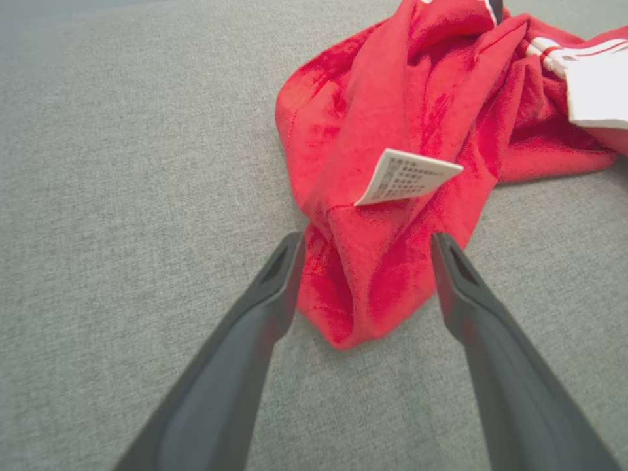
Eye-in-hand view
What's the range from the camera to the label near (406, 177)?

approximately 10.0 centimeters

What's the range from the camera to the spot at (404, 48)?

approximately 14.3 centimeters

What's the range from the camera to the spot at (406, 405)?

approximately 12.9 centimeters

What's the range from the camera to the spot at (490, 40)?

approximately 15.8 centimeters

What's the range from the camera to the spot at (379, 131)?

approximately 12.4 centimeters

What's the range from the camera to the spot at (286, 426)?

approximately 12.6 centimeters

